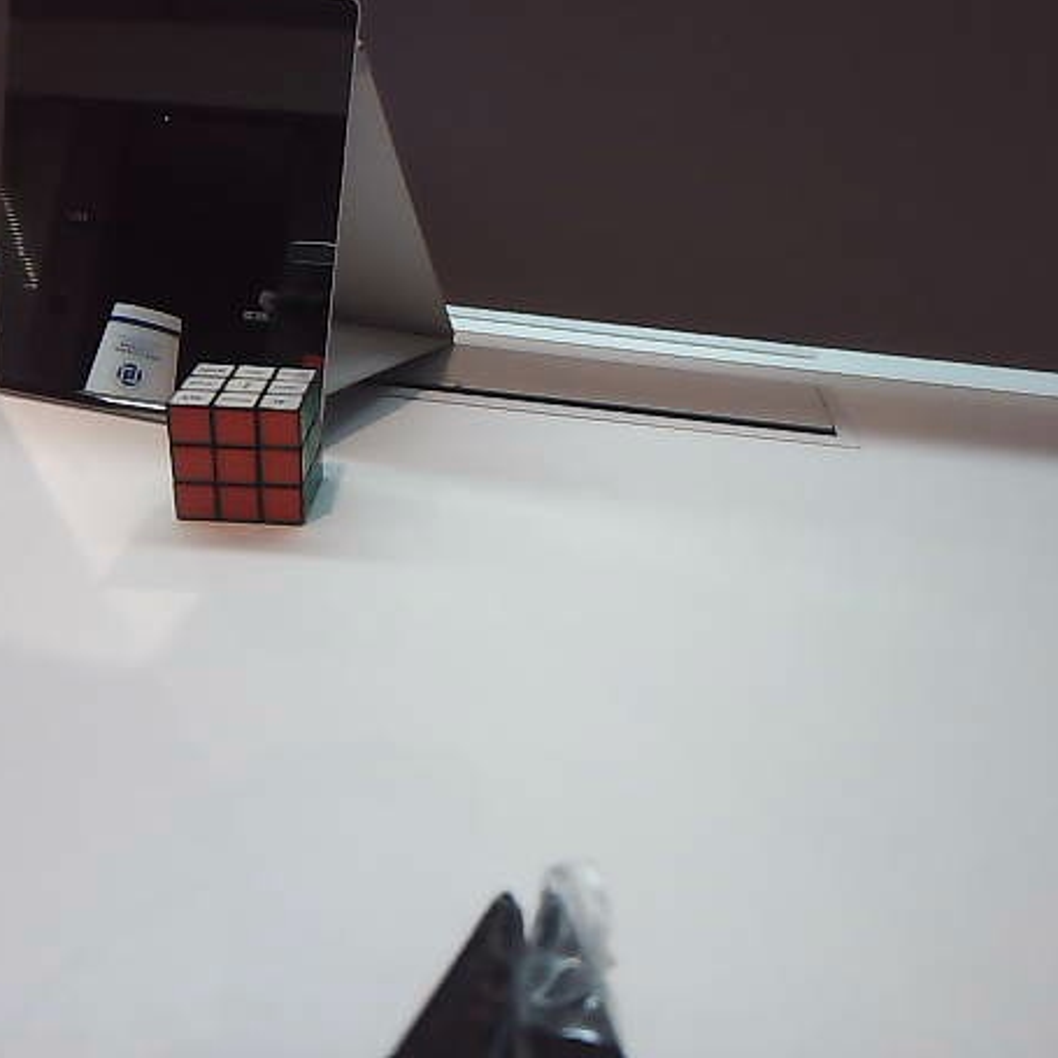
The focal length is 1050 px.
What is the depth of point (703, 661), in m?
0.438
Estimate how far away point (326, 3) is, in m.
0.537
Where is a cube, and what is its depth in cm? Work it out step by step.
Location: (242, 419)
Opposite edges: (245, 366), (245, 522)
Size in the image = 522 - 366 = 156 px
Actual size ~ 7.6 cm
Distance from the camera = focal length * actual size / size in the image = 1050 * 7.6 / 156 = 51.2 cm
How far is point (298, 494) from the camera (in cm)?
49.8
